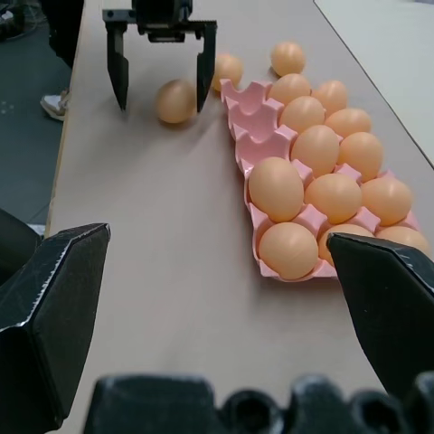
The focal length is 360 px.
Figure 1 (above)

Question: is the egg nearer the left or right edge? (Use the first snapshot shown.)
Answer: right

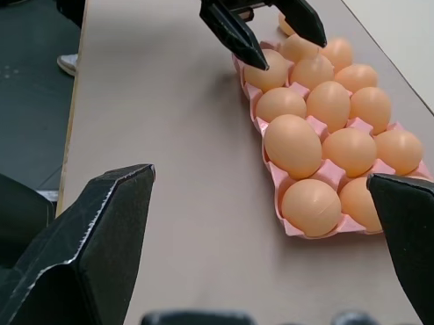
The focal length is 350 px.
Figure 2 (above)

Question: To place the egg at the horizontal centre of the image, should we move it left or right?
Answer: left

